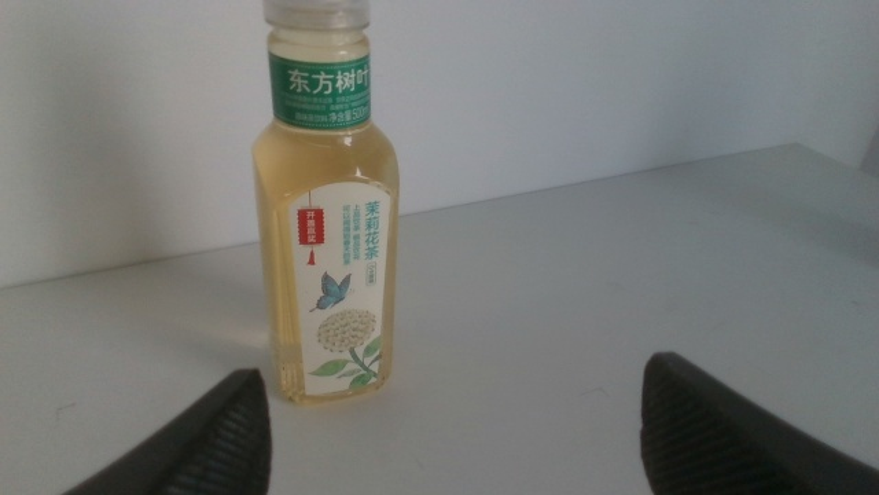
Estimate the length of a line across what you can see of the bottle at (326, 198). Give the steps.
Real size ~ 5.9 cm
Endpoints: (258, 204), (397, 192)
Size in pixels = sqrt((397 - 258)**2 + (204 - 192)**2) = 140 px
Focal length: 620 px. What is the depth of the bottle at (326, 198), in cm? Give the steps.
Depth = focal length * real size / size in pixels = 620 * 5.9 / 140 = 26.1 cm
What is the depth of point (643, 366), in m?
0.368
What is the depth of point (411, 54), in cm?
41.3
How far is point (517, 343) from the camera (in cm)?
37.7
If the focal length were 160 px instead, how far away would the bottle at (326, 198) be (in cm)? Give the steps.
Depth = focal length * real size / size in pixels = 160 * 5.9 / 140 = 6.7 cm
